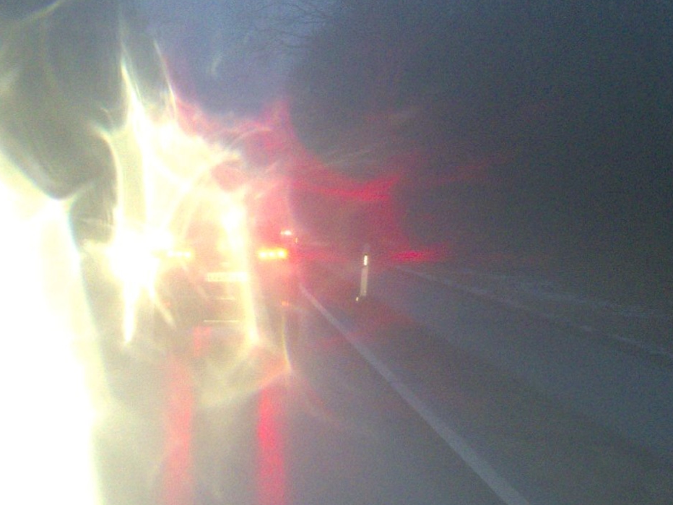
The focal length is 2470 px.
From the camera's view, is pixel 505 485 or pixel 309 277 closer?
pixel 505 485

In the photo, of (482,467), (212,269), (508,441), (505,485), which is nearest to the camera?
(505,485)

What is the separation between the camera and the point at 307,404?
28.8 m

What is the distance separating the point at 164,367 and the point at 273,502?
1.99 metres

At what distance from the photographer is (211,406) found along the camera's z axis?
94.3 feet

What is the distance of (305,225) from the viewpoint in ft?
93.9

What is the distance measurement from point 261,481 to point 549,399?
714cm

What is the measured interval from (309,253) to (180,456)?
278 centimetres

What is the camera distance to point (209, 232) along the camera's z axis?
2866 centimetres

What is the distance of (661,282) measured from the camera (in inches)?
2021

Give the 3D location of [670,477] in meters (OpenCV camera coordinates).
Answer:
(2.10, 1.41, 15.61)

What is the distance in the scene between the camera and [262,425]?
94.1ft

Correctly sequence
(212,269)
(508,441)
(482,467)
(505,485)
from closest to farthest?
(505,485) → (482,467) → (508,441) → (212,269)

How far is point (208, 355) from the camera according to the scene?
1137 inches

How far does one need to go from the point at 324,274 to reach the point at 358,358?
41.4 inches

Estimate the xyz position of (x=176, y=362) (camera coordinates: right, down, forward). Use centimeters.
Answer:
(-186, 126, 2867)

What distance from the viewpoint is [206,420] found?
28688 mm

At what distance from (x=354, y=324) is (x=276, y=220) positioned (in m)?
1.49

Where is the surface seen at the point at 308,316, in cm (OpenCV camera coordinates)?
(-32, 73, 2874)

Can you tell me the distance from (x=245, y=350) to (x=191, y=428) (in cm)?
109

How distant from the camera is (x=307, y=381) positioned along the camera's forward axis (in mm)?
28766

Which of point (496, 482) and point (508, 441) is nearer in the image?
point (496, 482)

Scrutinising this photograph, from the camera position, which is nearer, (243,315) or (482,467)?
(482,467)
